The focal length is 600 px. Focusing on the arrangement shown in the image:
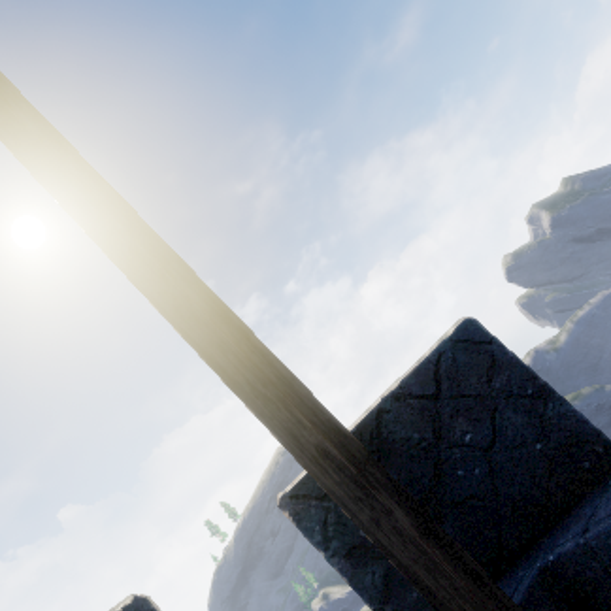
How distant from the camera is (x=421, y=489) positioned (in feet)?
9.31

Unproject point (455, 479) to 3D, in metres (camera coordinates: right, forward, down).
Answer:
(0.71, 2.83, 0.86)

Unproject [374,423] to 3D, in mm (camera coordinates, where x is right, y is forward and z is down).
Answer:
(335, 2960, 609)

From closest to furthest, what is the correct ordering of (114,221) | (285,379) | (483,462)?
(285,379) → (114,221) → (483,462)

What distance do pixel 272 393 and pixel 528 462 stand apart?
134 cm

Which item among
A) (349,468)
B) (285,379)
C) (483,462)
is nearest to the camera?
(349,468)

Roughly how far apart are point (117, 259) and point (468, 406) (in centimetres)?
178

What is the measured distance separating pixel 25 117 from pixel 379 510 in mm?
2357

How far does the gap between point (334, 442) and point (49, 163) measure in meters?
1.79

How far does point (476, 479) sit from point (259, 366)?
1.24m

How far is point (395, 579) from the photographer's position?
272 centimetres

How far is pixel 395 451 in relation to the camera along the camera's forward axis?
291 cm

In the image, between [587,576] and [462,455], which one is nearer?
[587,576]

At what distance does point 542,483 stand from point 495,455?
9.6 inches

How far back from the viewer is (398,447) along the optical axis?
9.55ft

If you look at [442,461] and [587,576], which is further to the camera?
[442,461]

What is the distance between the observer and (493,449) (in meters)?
2.86

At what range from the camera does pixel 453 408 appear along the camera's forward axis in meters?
2.94

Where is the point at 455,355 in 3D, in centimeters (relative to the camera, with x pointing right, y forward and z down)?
(73, 302, 28)

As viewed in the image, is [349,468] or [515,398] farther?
[515,398]

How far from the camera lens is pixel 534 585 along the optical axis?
2313mm

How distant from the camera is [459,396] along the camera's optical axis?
2956mm

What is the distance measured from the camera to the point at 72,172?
273cm
